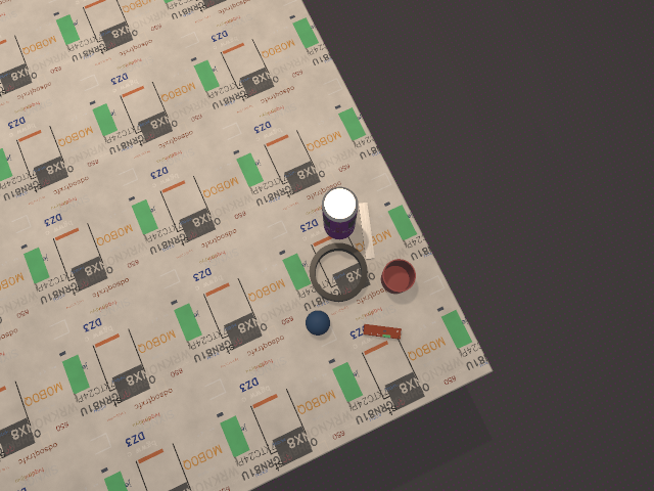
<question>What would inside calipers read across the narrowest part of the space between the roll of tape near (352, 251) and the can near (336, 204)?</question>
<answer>approx. 0.009 meters</answer>
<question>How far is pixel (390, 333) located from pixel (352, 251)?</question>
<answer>approx. 0.147 meters</answer>
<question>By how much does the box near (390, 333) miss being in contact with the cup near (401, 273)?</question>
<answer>approx. 0.055 meters</answer>
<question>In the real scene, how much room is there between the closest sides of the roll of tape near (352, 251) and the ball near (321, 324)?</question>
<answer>approx. 0.021 meters</answer>
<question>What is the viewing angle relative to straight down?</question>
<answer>approx. 11 deg</answer>
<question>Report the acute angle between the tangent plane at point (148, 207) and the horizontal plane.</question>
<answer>approx. 0 deg</answer>
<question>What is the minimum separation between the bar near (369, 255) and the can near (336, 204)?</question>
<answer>approx. 0.010 meters</answer>
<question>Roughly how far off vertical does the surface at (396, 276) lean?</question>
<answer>approx. 90 deg</answer>
